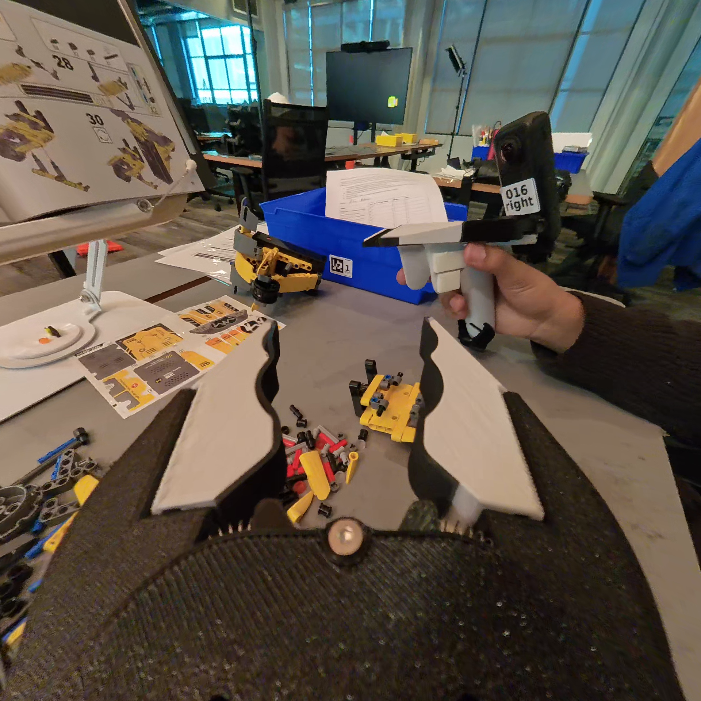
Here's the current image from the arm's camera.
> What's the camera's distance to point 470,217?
359.6 cm.
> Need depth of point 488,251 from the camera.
24.6 cm.
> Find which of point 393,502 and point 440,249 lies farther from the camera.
Point 440,249.
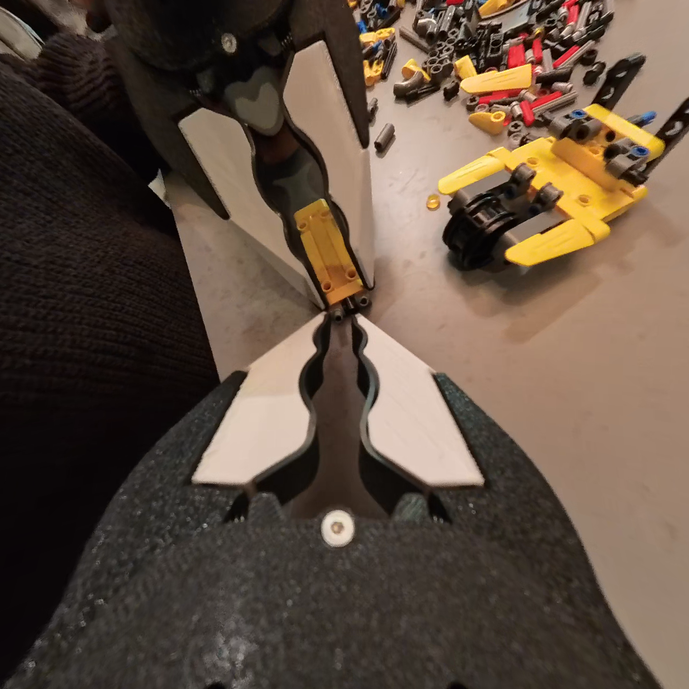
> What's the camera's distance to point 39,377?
11.7 cm.
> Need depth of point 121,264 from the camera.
17.2 cm.
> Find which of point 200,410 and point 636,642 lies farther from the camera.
Point 636,642.
